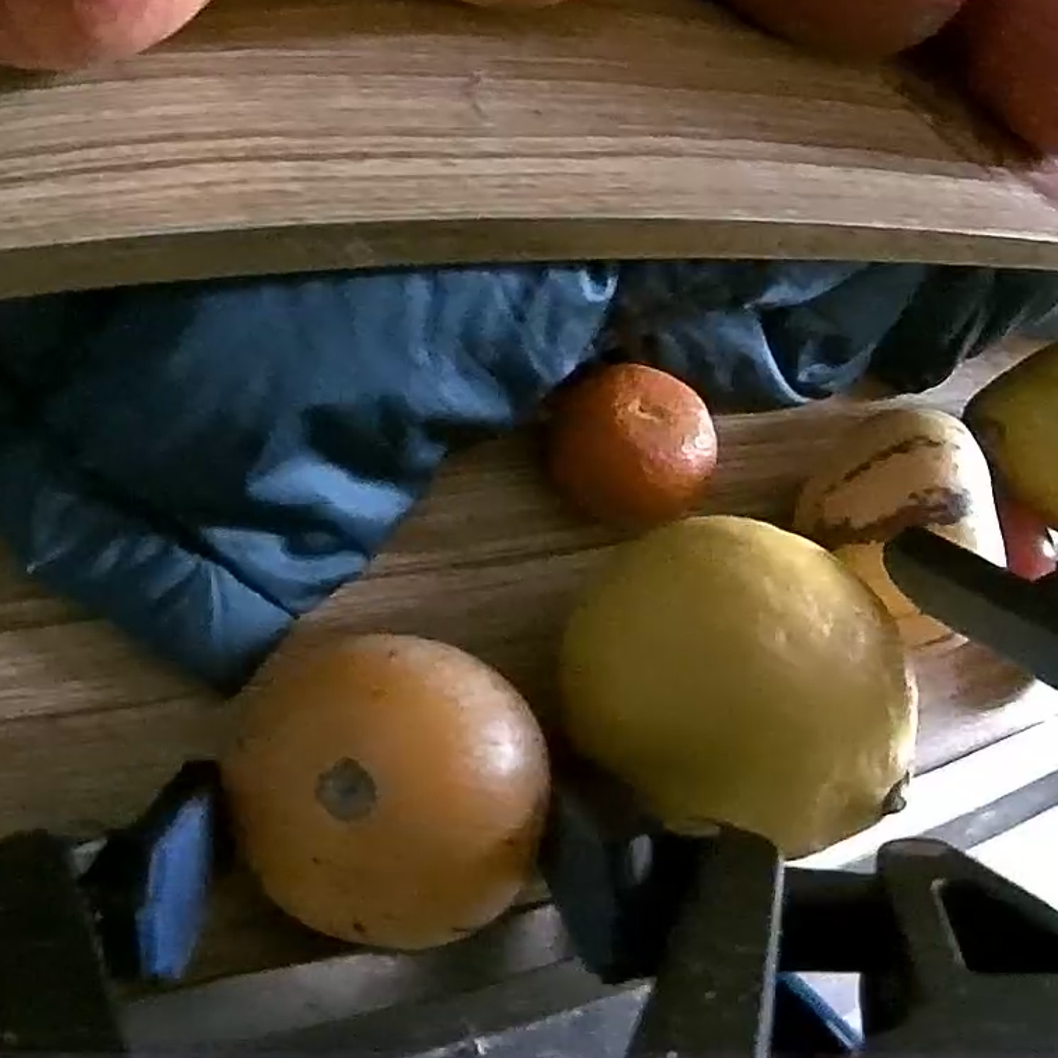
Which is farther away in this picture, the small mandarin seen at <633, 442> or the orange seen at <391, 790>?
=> the small mandarin
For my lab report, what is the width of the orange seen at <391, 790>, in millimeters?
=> 43 mm
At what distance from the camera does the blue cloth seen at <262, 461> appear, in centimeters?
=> 15.9 cm
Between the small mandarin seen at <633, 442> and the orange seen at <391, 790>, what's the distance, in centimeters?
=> 9.2 cm
